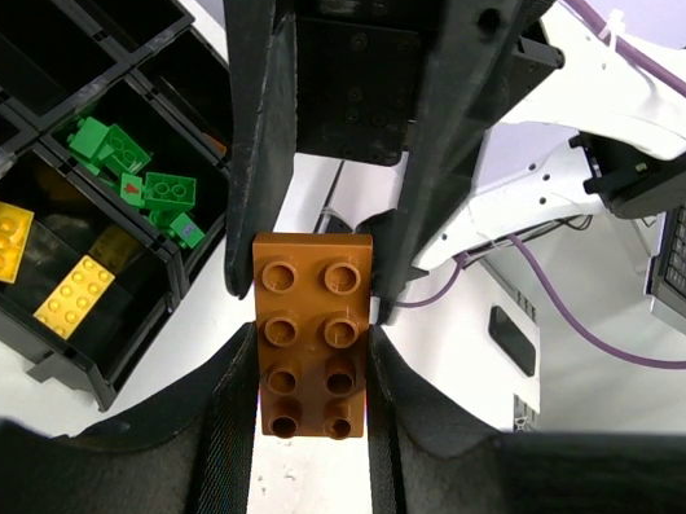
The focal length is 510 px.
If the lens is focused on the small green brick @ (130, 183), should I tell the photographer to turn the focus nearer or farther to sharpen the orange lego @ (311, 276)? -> Nearer.
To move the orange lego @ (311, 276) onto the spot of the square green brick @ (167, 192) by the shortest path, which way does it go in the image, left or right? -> Left.
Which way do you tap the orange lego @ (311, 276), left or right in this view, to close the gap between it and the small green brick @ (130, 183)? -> Left.
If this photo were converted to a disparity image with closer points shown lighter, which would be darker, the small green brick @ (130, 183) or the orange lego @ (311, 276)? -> The small green brick.
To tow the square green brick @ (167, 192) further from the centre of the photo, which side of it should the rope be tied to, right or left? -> Left.
